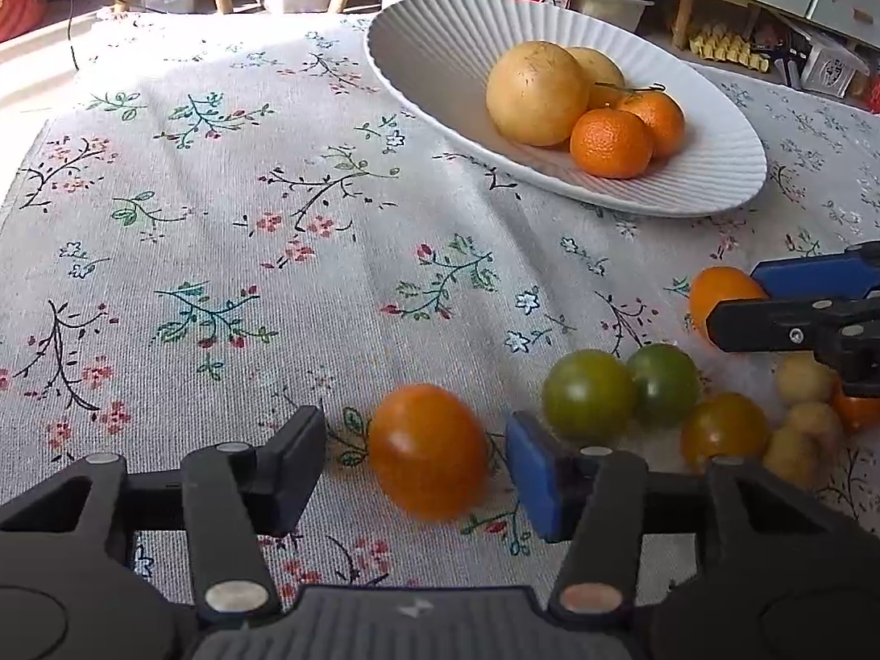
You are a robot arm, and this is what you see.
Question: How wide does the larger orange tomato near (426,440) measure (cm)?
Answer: About 2.8 cm.

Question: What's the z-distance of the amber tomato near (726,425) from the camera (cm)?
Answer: About 16.4 cm.

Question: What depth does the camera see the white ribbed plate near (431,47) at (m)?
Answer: About 0.297 m.

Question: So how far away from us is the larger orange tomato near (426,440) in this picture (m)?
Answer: About 0.138 m.

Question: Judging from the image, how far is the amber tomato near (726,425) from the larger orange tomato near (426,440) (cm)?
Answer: About 9.7 cm.

